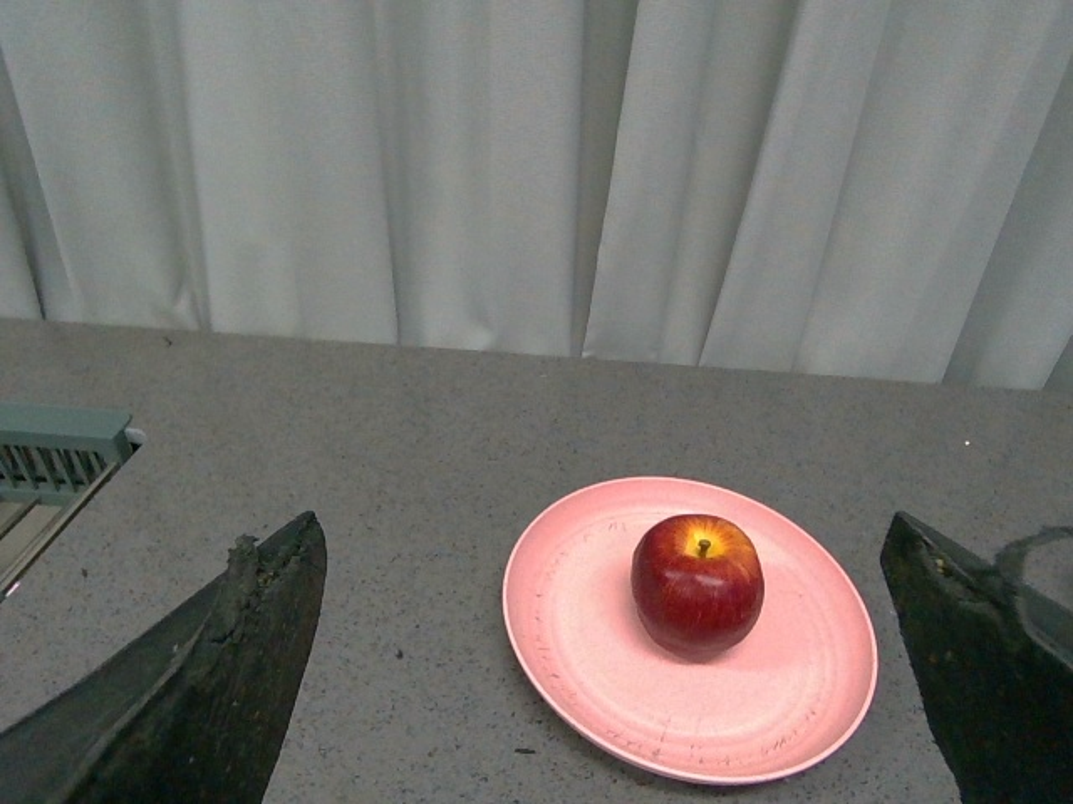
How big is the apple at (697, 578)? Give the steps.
Physical span: about 8.4 cm
Opposite edges: (697, 513), (697, 659)
Span in pixels = 659 - 513 = 146 px
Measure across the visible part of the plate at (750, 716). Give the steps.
Physical span: about 22.0 cm
Opposite edges: (517, 544), (862, 717)
Span in pixels = sqrt((862 - 517)^2 + (717 - 544)^2) = 386 px
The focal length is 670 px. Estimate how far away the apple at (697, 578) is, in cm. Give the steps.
Depth = focal length * physical span / span in pixels = 670 * 8.4 / 146 = 38.5 cm
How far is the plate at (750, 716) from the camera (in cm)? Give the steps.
Depth = focal length * physical span / span in pixels = 670 * 22.0 / 386 = 38.2 cm
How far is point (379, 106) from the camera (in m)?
0.60
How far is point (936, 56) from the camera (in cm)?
54.6
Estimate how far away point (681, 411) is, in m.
0.65
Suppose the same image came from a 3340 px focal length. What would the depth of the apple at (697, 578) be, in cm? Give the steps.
Depth = focal length * physical span / span in pixels = 3340 * 8.4 / 146 = 192.2 cm
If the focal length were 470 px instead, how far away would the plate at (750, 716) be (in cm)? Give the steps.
Depth = focal length * physical span / span in pixels = 470 * 22.0 / 386 = 26.8 cm
